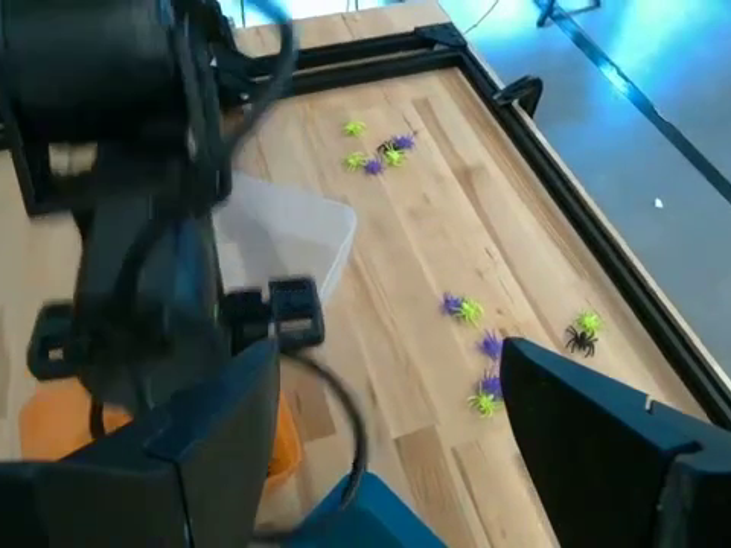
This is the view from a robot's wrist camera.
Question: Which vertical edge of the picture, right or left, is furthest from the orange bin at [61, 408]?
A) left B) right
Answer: B

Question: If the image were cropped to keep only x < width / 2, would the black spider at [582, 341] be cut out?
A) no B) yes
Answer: B

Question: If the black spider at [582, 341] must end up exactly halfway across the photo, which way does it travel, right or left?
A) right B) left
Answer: B

